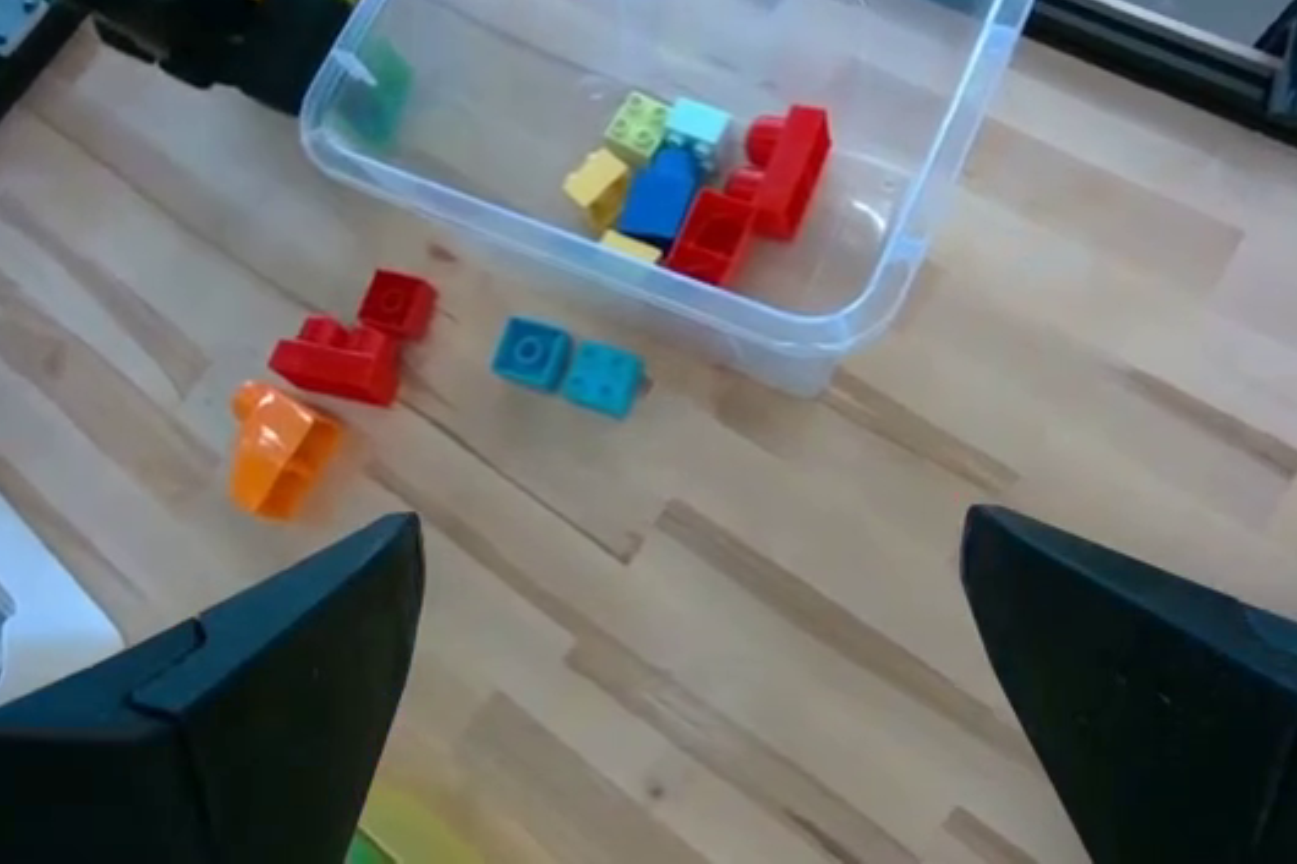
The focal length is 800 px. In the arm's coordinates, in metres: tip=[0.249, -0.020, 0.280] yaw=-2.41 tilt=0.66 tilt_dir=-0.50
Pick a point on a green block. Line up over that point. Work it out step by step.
Green block: at (632, 133)
Spot straight below the gripper: (811, 611)
Offset right in the image ~ -0.081 m
Offset up in the image ~ 0.256 m
Image right, in the arm's axes = (cos(yaw), sin(yaw)) = (cos(-2.41), sin(-2.41)) = (-0.744, -0.668)
Image up, in the arm's axes = (-sin(yaw), cos(yaw)) = (0.668, -0.744)
Move = offset right * image right + offset up * image up = -0.081 * (-0.744, -0.668) + 0.256 * (0.668, -0.744) = (0.231, -0.136) m
Goal = tip + move = (0.249, -0.020) + (0.231, -0.136) = (0.480, -0.156) m
Length of the move = sqrt(0.231**2 + (-0.136)**2) = 0.268 m
Lined up before the move (within 0.02 m)? 0.268 >= 0.02, so no
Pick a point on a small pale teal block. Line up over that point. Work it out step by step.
Small pale teal block: at (698, 126)
Spot straight below the gripper: (811, 611)
Offset right in the image ~ -0.043 m
Offset up in the image ~ 0.250 m
Image right, in the arm's axes = (cos(yaw), sin(yaw)) = (cos(-2.41), sin(-2.41)) = (-0.744, -0.668)
Image up, in the arm's axes = (-sin(yaw), cos(yaw)) = (0.668, -0.744)
Move = offset right * image right + offset up * image up = -0.043 * (-0.744, -0.668) + 0.250 * (0.668, -0.744) = (0.199, -0.157) m
Goal = tip + move = (0.249, -0.020) + (0.199, -0.157) = (0.448, -0.177) m
Length of the move = sqrt(0.199**2 + (-0.157)**2) = 0.253 m
Lined up before the move (within 0.02 m)? 0.253 >= 0.02, so no
